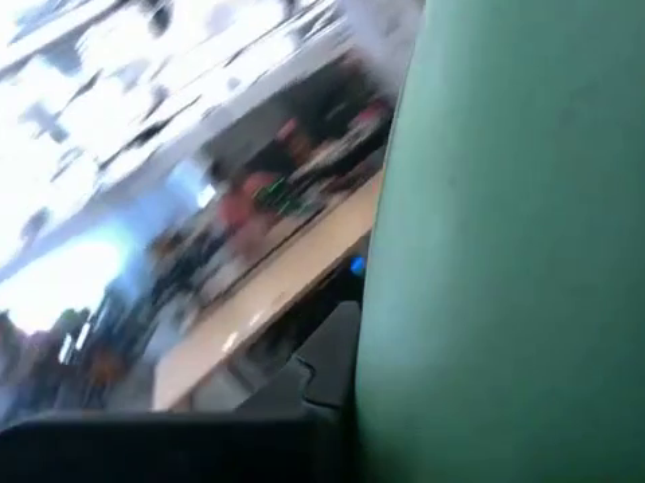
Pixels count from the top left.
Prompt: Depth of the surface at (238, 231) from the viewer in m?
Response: about 2.98 m

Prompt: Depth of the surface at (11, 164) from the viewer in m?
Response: about 2.61 m

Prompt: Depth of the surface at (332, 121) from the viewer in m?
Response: about 3.02 m

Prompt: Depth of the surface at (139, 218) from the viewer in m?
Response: about 2.83 m

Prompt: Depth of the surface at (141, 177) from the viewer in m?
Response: about 2.80 m

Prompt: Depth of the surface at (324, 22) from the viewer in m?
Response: about 2.92 m

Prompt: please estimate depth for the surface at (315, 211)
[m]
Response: about 2.84 m

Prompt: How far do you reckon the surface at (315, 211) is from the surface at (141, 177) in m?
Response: about 1.11 m

